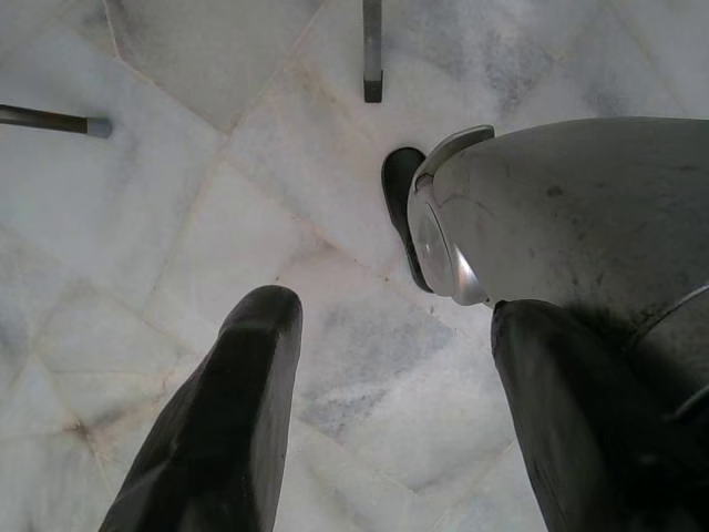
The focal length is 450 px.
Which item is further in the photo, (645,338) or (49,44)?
(49,44)

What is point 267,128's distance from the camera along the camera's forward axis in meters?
0.595

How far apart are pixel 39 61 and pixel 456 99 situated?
21.39 inches

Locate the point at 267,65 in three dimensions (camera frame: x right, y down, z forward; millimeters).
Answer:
(-117, -258, 577)

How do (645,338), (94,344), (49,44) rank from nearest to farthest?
(645,338), (49,44), (94,344)

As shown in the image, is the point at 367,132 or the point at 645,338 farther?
the point at 367,132

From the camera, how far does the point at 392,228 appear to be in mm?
618

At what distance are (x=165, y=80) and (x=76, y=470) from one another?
2.037 ft

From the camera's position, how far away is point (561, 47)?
566 mm

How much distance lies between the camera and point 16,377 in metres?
0.691

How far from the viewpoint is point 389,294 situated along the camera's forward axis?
25.10 inches

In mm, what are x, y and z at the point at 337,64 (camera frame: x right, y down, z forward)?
(-28, -258, 574)

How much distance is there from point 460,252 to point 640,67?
0.530 m

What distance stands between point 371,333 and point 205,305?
0.800ft

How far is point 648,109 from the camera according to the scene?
0.581 meters

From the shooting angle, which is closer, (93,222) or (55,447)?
(93,222)

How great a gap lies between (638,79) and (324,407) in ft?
2.025

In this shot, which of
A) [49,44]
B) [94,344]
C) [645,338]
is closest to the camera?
[645,338]

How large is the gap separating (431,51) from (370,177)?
17.5 centimetres

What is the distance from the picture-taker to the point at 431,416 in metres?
0.675

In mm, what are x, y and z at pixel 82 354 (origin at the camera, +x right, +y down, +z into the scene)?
(-418, 131, 680)

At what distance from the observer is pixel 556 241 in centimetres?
10.8

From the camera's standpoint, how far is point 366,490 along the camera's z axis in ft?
2.311
